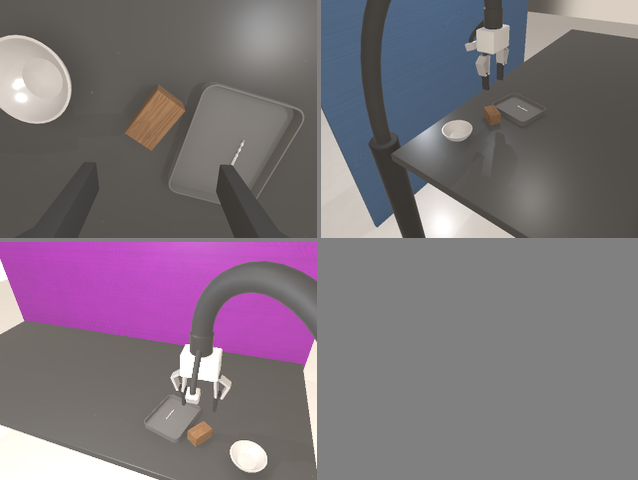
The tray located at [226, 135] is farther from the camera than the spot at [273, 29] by 4.4 centimetres.
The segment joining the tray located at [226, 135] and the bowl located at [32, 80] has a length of 26.3 centimetres.
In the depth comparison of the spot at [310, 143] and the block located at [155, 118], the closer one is the block located at [155, 118].
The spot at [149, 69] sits 23.0 centimetres from the camera.
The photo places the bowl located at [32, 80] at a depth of 23.4 centimetres.
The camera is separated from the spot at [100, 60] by 22.7 centimetres.
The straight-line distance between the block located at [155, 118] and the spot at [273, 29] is 16.8 centimetres.
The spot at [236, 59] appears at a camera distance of 22.3 centimetres.
